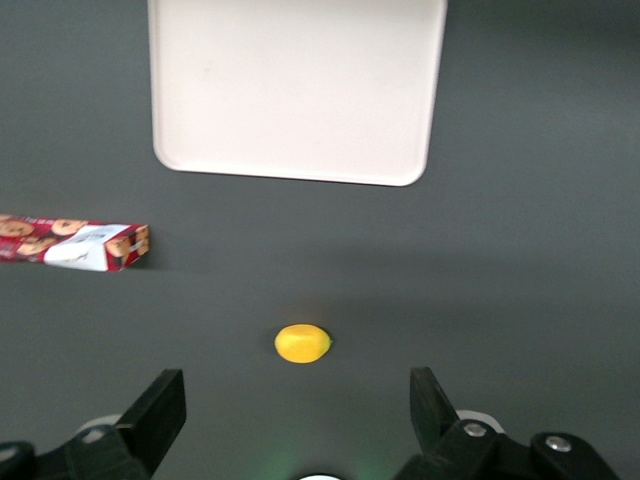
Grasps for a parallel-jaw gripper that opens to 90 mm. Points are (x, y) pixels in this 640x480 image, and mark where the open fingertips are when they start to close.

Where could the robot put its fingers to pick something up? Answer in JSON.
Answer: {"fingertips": [[279, 323], [332, 345]]}

